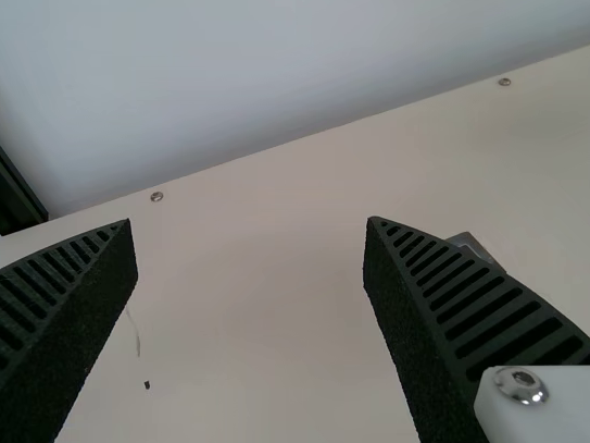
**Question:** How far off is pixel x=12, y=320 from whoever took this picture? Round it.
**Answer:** about 8 cm

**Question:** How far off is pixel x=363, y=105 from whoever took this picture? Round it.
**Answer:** about 56 cm

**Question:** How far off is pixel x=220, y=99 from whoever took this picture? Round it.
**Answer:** about 48 cm

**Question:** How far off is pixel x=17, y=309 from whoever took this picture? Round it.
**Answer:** about 9 cm

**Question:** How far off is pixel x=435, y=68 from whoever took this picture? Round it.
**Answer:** about 57 cm

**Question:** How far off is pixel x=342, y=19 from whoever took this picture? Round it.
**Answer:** about 48 cm

